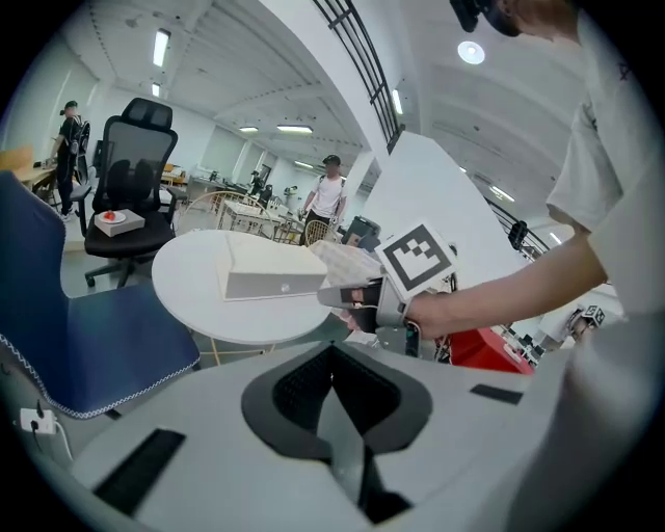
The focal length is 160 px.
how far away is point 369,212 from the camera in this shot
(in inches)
Approximately 142.0 in.

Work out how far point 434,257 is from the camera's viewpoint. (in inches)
Approximately 5.4 in.

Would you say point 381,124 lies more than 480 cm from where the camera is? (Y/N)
N.

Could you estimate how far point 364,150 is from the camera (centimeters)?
Approximately 273.8 cm.

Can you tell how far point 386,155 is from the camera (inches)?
Approximately 123.3 in.

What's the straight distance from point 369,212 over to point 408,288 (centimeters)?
Approximately 379.5 cm.

